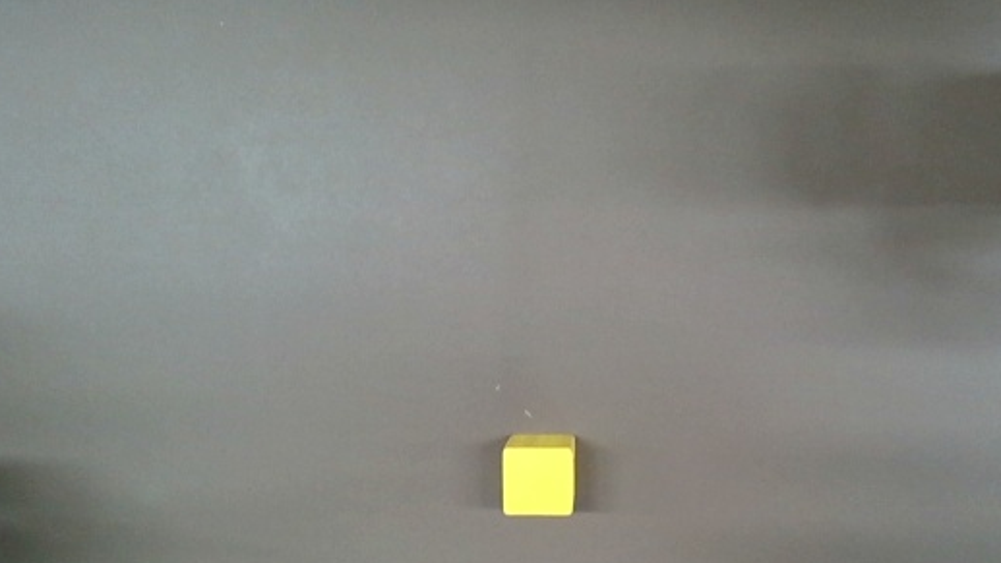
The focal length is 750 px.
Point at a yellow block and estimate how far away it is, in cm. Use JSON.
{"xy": [541, 474], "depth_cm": 53.1}
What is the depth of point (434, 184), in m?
0.553
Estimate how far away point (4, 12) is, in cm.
54.3
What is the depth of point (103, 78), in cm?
54.8
